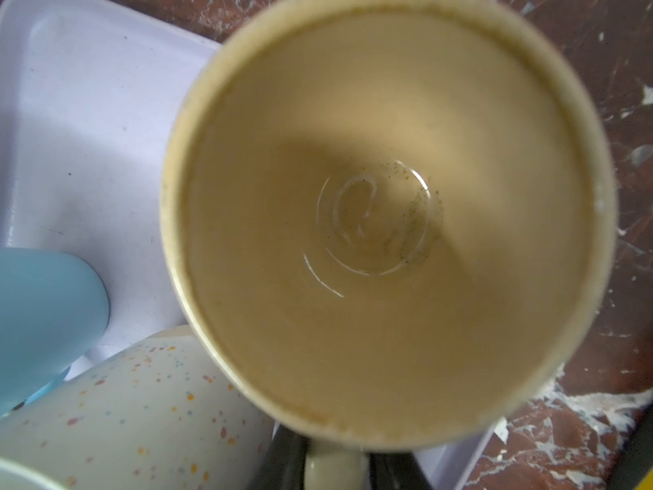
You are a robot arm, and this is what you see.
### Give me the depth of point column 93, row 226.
~17.0 centimetres

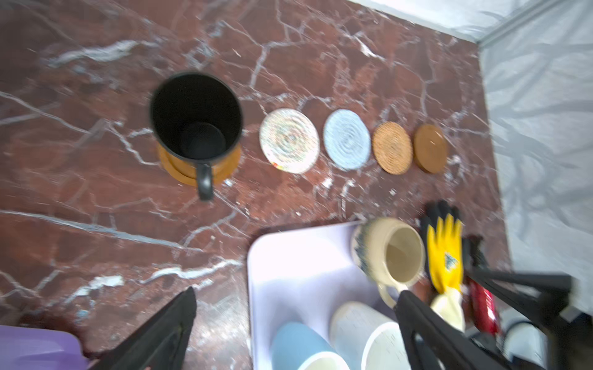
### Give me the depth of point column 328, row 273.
~36.2 centimetres

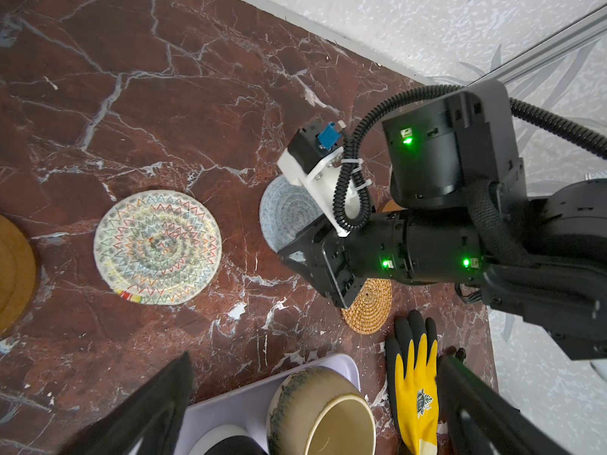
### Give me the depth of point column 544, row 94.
~52.3 centimetres

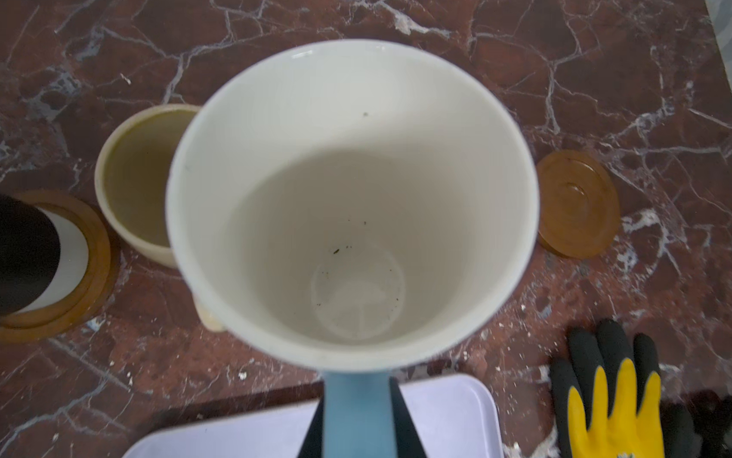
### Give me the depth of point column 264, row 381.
~24.5 centimetres

